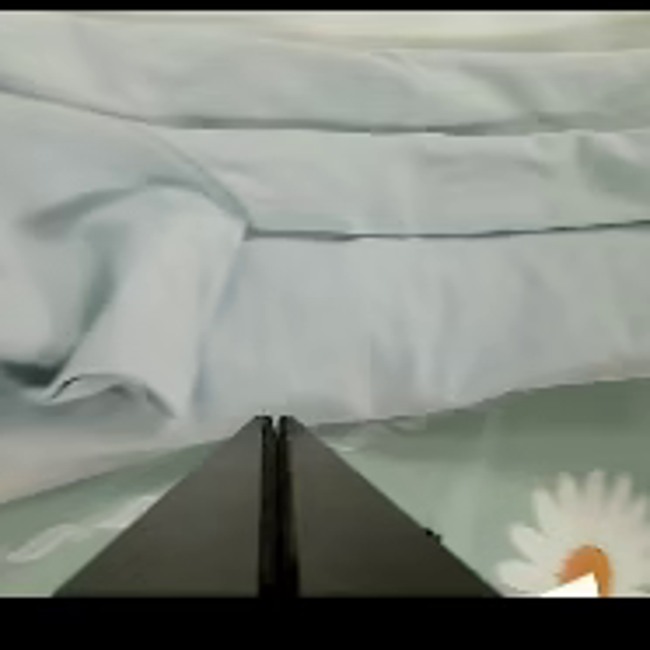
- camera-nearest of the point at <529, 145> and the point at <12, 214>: The point at <12, 214>.
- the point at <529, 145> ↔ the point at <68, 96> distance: 23.6 cm.
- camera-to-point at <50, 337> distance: 31.2 cm.
